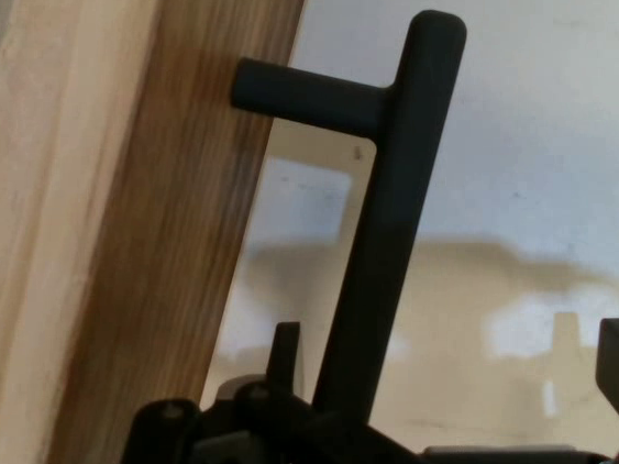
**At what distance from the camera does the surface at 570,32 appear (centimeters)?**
23.0 cm.

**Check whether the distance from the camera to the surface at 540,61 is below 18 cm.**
No.

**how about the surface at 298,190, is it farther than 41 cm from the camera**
No.

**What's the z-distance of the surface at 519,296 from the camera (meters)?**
0.228 m.

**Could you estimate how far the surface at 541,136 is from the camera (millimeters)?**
229 mm.

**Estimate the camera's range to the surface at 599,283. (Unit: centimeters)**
22.4 cm.

